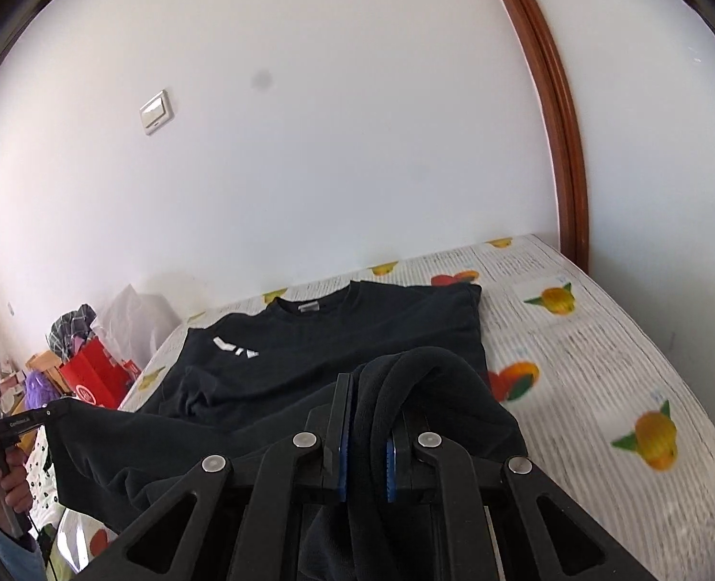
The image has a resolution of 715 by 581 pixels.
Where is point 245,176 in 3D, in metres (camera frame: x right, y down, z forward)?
(-0.224, -0.230, 0.536)

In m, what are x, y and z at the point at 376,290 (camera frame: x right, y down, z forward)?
(0.029, 0.000, 0.453)

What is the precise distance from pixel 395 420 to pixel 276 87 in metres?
0.582

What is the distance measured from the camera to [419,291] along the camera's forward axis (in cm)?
42.7

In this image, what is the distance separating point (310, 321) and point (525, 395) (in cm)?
31.8

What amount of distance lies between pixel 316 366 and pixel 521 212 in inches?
19.22

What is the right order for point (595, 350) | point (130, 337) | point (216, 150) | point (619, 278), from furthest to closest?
point (130, 337) → point (216, 150) → point (619, 278) → point (595, 350)

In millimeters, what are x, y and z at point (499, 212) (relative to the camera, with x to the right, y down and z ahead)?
(278, -158, 527)

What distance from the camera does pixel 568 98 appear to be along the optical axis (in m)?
0.345

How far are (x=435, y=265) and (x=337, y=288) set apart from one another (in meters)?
0.189

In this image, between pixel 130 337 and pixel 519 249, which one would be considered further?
pixel 130 337

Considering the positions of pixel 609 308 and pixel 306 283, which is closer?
pixel 609 308

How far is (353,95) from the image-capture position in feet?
1.493

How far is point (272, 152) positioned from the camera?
512 millimetres

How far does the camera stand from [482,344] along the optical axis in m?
0.307

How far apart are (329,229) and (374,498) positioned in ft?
1.735

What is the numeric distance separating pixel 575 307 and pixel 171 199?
78.2 centimetres

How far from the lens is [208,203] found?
1.852 ft

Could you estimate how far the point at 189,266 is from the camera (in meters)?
0.635

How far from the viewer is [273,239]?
59.4 centimetres

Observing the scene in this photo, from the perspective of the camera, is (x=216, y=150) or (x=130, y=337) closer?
(x=216, y=150)

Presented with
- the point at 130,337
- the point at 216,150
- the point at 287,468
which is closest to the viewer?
the point at 287,468

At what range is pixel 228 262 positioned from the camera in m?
0.623
